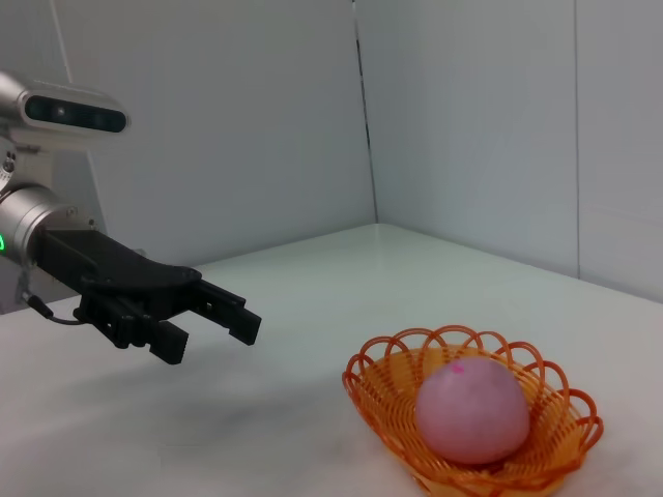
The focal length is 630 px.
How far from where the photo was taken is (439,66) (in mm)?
765

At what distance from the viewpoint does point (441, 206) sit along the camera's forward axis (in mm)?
833

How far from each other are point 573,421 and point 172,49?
0.666 metres

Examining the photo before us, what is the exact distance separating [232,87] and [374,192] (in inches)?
10.60

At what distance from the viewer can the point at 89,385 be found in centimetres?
54.6

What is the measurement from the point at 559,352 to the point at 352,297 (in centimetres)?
24.0

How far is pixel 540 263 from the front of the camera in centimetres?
69.6

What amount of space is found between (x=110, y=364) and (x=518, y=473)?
0.390m

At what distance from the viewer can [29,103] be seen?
39.9 cm

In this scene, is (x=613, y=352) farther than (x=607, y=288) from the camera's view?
No

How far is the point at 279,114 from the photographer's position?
34.69 inches

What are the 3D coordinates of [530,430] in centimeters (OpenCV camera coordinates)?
(11.3, 10.6, 37.1)

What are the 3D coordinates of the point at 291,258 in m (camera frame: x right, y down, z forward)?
(-0.063, 0.011, 0.854)

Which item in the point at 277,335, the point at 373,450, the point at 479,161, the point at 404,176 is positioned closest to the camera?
the point at 373,450

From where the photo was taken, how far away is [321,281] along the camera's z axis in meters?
0.737

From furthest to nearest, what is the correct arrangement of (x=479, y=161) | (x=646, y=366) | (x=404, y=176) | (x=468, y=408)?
(x=404, y=176) > (x=479, y=161) > (x=646, y=366) > (x=468, y=408)

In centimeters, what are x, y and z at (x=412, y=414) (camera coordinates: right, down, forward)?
(4.9, 10.9, 41.5)

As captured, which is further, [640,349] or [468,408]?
[640,349]

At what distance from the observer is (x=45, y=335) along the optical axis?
0.679 metres

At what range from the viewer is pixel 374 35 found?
0.871m

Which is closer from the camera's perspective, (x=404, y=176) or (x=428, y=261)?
(x=428, y=261)

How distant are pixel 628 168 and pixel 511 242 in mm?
184

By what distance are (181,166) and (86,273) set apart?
488mm
